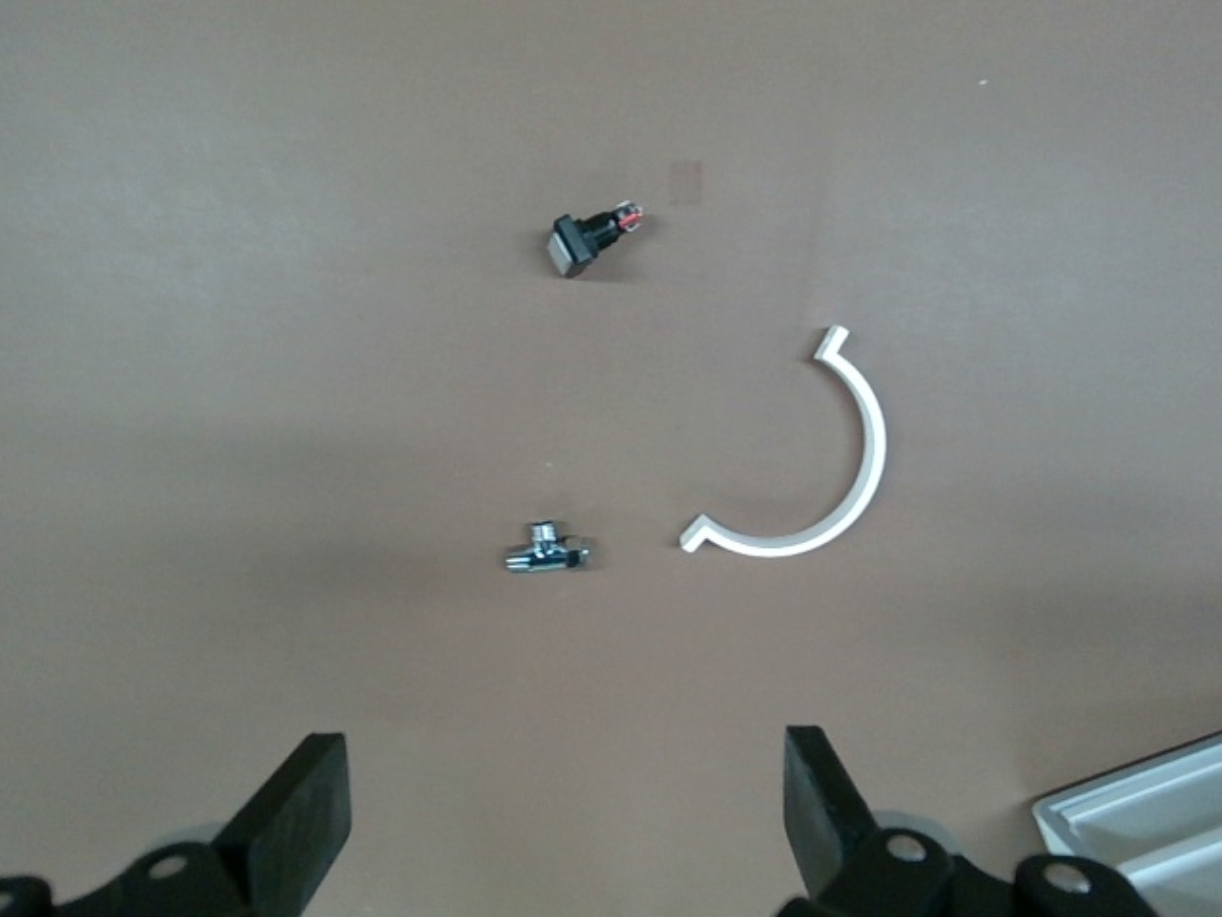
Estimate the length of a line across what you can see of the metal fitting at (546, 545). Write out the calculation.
Physical size ≈ 5.9 cm
Opposite edges: (510, 548), (586, 542)
Apparent size = √((586 - 510)² + (548 - 542)²) = 76 px
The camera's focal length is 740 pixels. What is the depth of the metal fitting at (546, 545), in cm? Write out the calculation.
Distance from the camera = focal length × physical size / apparent size = 740 × 5.9 / 76 = 57.4 cm
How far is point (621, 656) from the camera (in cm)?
58.4
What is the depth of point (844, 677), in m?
0.58
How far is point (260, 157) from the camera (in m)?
0.52
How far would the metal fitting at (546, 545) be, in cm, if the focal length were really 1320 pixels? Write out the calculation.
Distance from the camera = focal length × physical size / apparent size = 1320 × 5.9 / 76 = 102.5 cm
